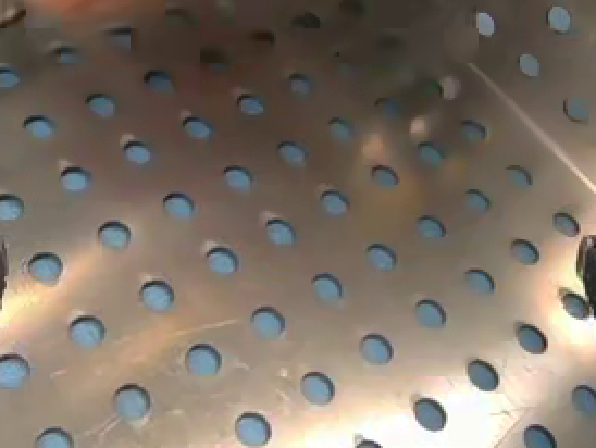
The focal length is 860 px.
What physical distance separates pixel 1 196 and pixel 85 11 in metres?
0.04

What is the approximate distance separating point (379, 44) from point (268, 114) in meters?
0.04

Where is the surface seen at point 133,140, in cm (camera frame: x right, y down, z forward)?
(-3.7, -1.9, 19.0)

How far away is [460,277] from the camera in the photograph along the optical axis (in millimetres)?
192

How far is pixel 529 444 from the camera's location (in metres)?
0.17

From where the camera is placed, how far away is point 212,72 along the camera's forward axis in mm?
207

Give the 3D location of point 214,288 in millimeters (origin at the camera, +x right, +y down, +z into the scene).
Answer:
(-17, 13, 174)

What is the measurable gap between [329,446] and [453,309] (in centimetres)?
4.3

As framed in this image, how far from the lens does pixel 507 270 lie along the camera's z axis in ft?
0.65

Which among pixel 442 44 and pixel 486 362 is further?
pixel 442 44

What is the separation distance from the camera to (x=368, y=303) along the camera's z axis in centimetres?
18.1

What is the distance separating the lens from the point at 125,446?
5.98 inches

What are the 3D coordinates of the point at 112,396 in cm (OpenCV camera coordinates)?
(-3.4, 3.1, 15.6)

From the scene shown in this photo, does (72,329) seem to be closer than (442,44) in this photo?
Yes

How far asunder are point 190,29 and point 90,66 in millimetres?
29

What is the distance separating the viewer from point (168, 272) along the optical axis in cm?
17.3

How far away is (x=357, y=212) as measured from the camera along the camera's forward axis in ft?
0.64

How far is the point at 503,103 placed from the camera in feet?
0.75

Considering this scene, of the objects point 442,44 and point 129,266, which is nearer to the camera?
point 129,266

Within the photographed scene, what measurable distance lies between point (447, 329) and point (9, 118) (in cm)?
10.4

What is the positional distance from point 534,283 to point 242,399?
2.86 inches
